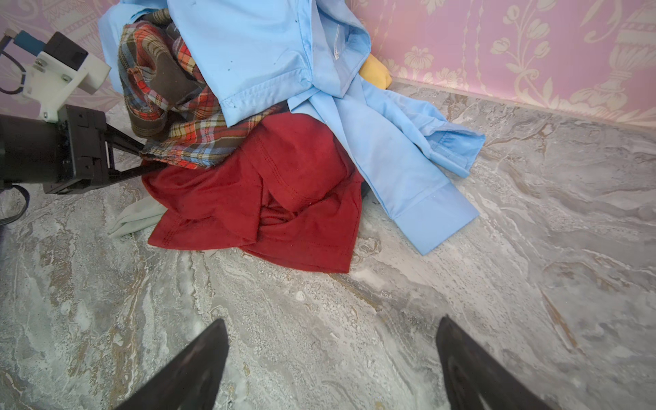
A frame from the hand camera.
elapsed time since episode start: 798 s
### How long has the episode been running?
798 s

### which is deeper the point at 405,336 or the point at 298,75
The point at 298,75

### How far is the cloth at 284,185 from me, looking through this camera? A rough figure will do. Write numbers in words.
Twenty-eight centimetres

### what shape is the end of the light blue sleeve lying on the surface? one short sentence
It's roughly rectangular, with a straight edge at the end.

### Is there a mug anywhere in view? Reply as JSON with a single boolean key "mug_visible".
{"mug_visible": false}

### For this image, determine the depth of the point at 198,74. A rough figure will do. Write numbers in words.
Twenty-six centimetres

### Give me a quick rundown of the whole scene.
A loose pile of clothes and fabric sits on a grey marble-patterned surface against a pink patterned backdrop. A dark robotic gripper reaches in from the left, and two dark blurry fingers show at the bottom edge.

